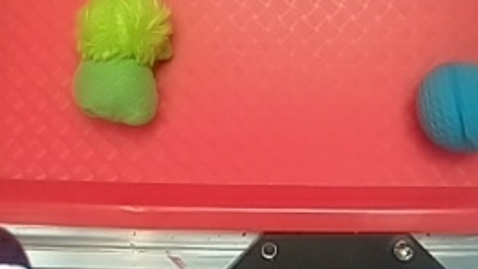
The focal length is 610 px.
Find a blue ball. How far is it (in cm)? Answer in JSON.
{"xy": [462, 105], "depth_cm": 25.5}
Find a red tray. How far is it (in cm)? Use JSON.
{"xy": [242, 191], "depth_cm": 27.2}
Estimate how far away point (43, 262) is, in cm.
27.1
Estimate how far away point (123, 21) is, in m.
0.263
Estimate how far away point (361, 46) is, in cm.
28.1
